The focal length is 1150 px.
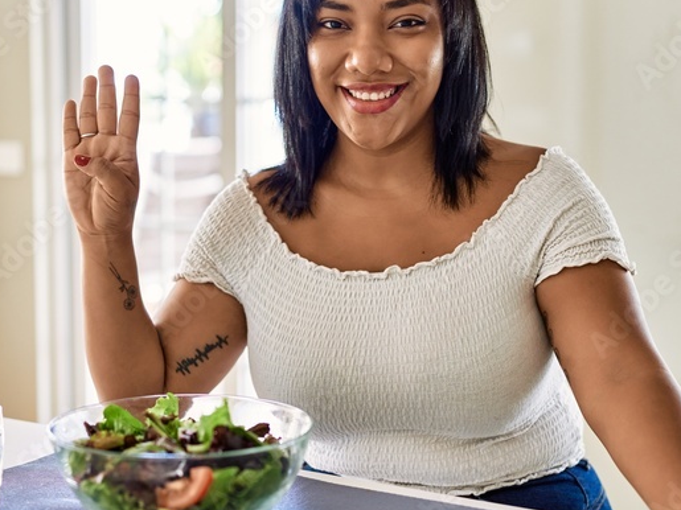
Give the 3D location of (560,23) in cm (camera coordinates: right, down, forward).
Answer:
(41, -43, 215)

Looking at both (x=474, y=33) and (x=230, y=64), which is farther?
(x=230, y=64)

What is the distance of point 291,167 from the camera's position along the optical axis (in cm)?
168

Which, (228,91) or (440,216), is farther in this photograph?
(228,91)

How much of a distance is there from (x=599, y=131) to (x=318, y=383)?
2.99ft

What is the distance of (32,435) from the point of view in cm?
139

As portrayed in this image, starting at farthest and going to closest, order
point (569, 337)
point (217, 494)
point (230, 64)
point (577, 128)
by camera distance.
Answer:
point (230, 64) > point (577, 128) > point (569, 337) > point (217, 494)

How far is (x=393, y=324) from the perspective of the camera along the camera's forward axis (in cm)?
147

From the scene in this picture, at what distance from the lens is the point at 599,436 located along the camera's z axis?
131 cm

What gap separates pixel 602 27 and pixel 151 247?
5.26 ft

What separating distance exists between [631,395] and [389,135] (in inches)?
20.1

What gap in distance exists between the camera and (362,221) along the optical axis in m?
1.59

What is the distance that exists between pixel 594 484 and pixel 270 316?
19.5 inches

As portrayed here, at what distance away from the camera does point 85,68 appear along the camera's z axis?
3277 mm

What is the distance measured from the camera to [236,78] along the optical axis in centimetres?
295

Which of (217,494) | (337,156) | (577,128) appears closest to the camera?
(217,494)

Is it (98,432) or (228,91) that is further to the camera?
(228,91)

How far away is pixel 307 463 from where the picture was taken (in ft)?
5.03

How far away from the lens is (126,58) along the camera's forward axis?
10.6 ft

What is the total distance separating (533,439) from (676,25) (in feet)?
2.98

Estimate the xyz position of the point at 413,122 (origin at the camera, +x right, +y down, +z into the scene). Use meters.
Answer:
(0.10, -0.18, 1.59)

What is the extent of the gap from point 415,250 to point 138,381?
416mm

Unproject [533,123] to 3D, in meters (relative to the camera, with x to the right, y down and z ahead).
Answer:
(0.37, -0.25, 2.20)
